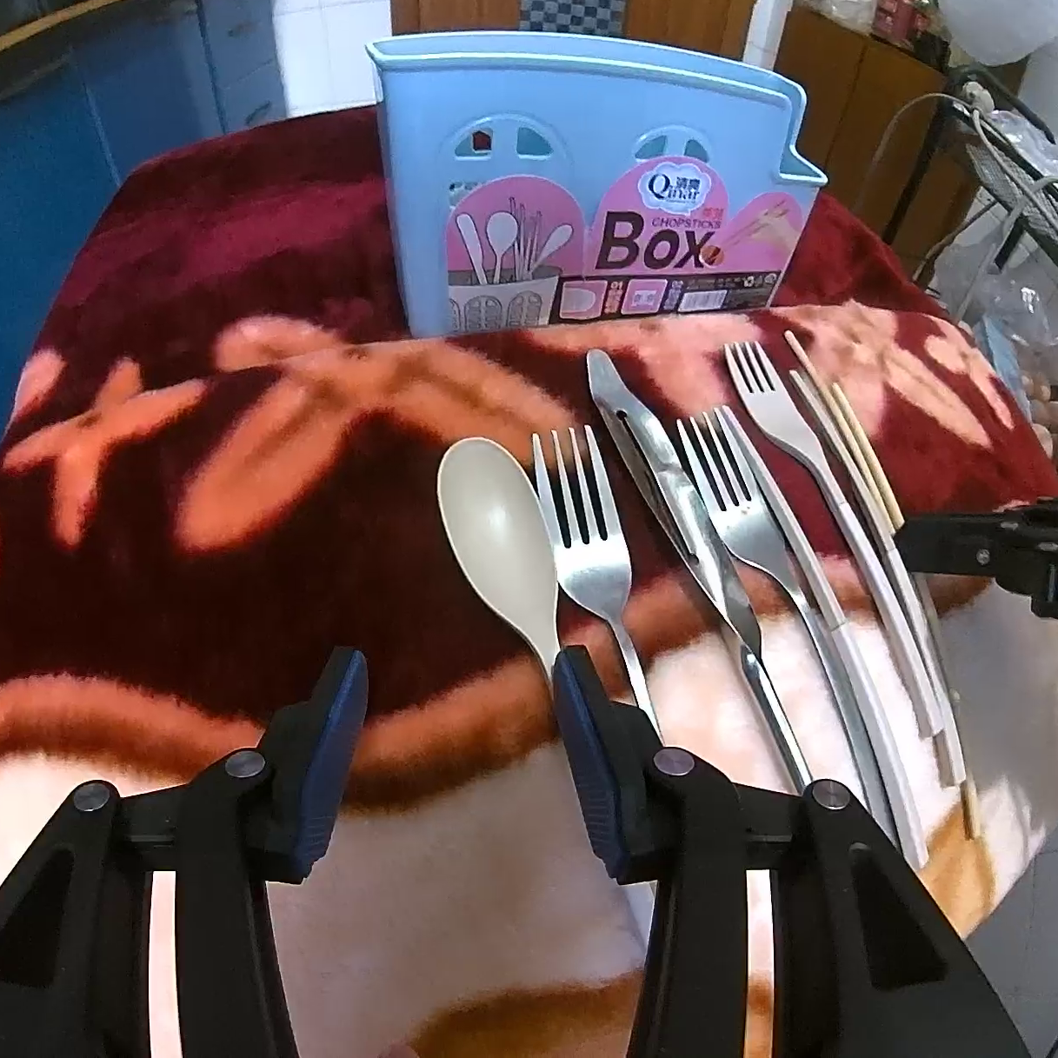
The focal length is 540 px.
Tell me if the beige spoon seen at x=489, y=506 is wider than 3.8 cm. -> nope
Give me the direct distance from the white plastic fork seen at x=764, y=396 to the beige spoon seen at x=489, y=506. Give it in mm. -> About 125 mm.
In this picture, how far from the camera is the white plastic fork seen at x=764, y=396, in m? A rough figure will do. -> 0.18 m from the camera.
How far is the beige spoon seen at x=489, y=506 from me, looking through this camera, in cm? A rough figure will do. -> Around 15 cm.
